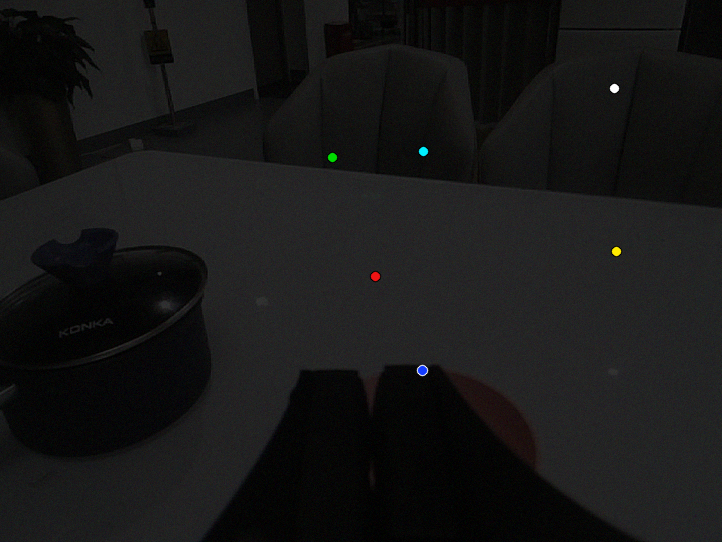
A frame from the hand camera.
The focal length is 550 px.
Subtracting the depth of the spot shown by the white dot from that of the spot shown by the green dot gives 233 mm.
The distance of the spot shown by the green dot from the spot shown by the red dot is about 698 mm.
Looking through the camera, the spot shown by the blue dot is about 113 mm away.
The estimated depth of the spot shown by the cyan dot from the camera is 1191 mm.
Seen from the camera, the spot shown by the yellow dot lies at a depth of 675 mm.
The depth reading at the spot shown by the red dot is 647 mm.
